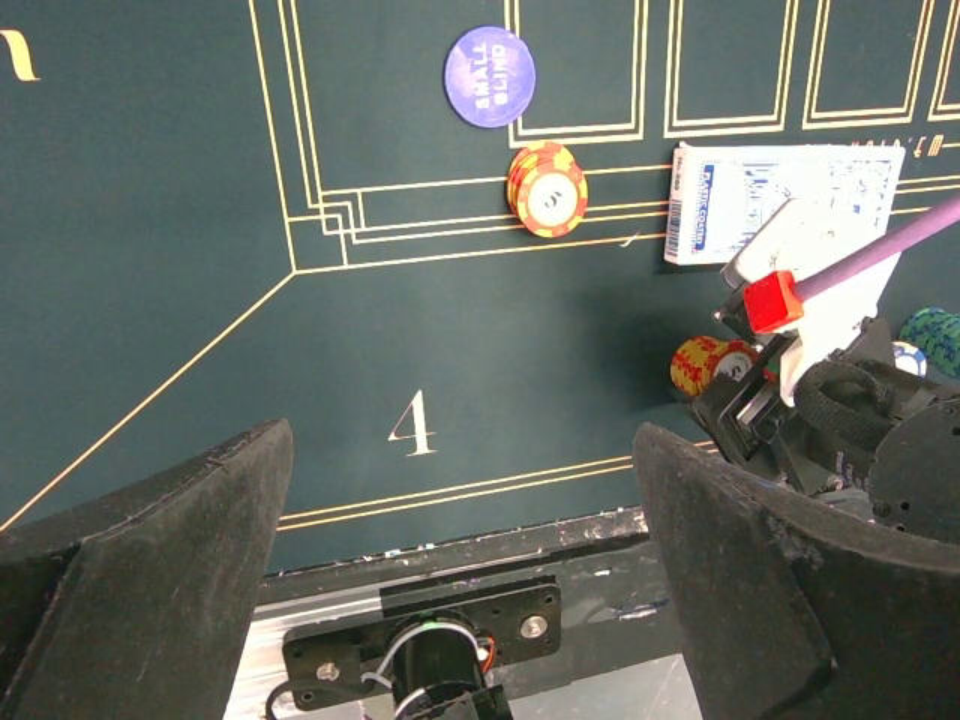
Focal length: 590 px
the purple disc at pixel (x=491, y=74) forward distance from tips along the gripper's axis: 225 mm
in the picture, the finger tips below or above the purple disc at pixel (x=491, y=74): below
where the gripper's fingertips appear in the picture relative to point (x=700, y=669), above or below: above
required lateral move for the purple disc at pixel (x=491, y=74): right
